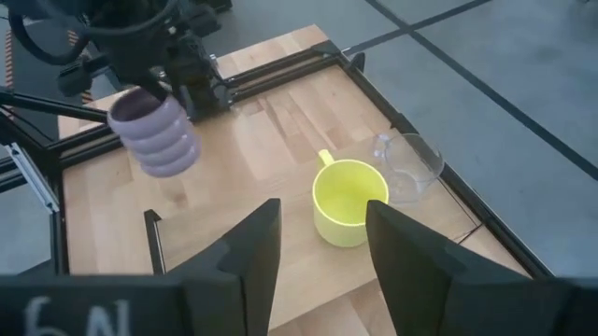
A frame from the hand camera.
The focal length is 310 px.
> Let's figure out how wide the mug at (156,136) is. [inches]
Close to 3.4 in.
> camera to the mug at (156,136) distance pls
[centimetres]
Somewhere near 38.5 cm.
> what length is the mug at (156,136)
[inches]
Best guess, 5.0 in.
